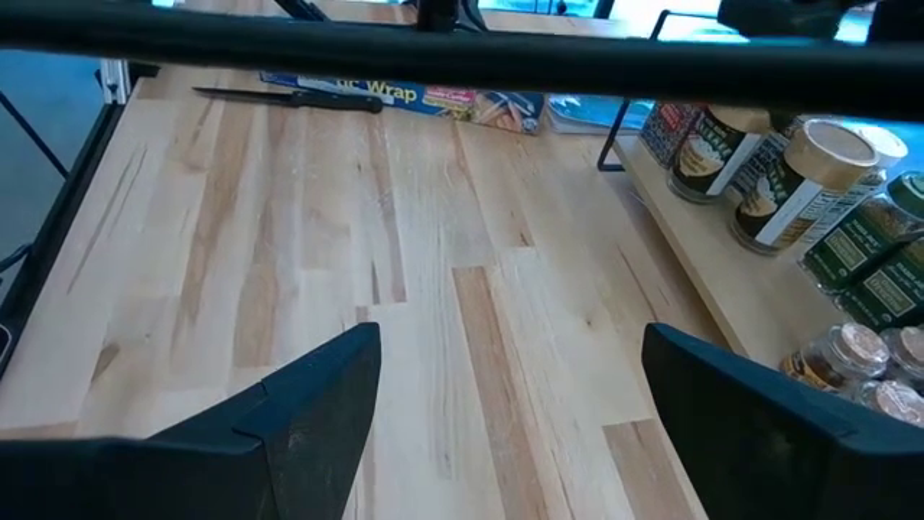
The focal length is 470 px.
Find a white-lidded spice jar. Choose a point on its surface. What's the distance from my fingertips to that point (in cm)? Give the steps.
Where the fingertips would meet: at (516, 342), depth ≈ 10.9 cm
White-lidded spice jar: at (729, 129), depth ≈ 40.9 cm
Forward = object depth - fingertip depth = 40.9 - 10.9 = 30.0 cm
Right of the fingertips ≈ 21.7 cm
Down from the fingertips ≈ -13.7 cm
Total distance = sqrt(forward^2 + right^2 + down^2) = sqrt(30.0^2 + 21.7^2 + (-13.7)^2) = 39.5 cm
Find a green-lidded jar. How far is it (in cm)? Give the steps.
Pixel: (884, 223)
Opposite edges: (855, 208), (888, 255)
Apparent span = sqrt((888 - 855)^2 + (255 - 208)^2) = 57 px
Physical span ≈ 4.4 cm
Depth = focal length * physical span / apparent span = 470 * 4.4 / 57 = 36.3 cm
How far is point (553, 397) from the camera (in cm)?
36.1
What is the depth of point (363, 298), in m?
0.392
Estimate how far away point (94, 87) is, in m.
0.514
